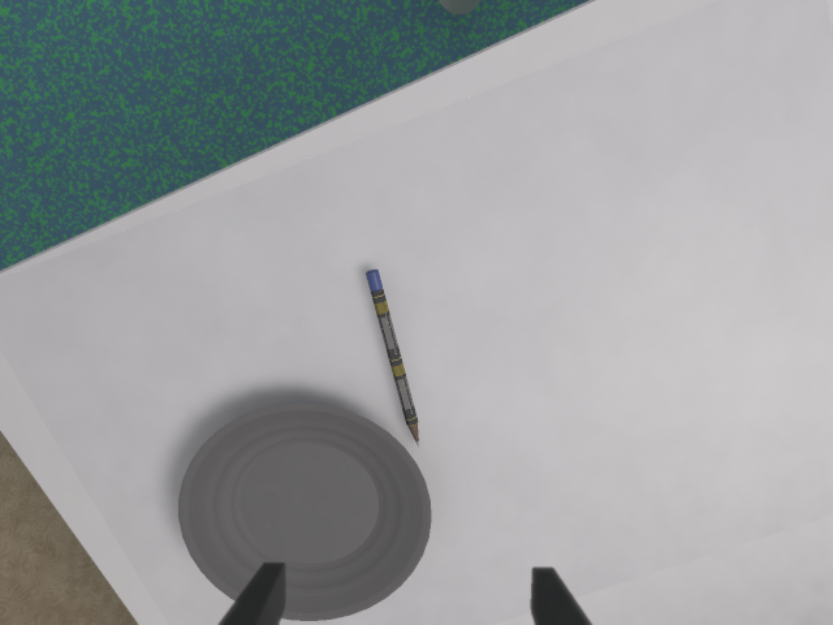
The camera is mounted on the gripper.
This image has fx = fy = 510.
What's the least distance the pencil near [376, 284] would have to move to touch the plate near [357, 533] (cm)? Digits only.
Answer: 1.5
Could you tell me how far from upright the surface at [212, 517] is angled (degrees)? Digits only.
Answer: 67
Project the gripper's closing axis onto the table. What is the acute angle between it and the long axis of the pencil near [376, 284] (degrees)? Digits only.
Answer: 75
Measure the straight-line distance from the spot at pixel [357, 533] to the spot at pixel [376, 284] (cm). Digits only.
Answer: 21.4
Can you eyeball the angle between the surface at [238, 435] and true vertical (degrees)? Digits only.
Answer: 67
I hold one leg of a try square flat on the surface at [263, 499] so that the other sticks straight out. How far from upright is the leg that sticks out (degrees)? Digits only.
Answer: 0
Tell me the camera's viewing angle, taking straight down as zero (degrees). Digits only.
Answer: 15
